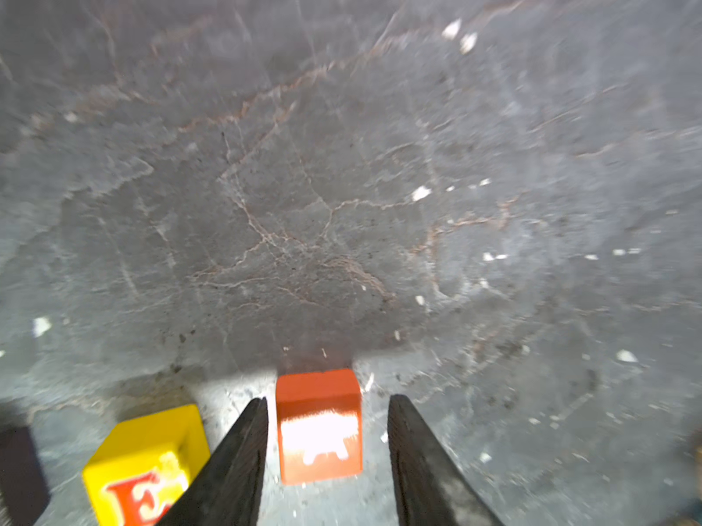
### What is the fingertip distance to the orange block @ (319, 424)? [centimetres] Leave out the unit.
0.7

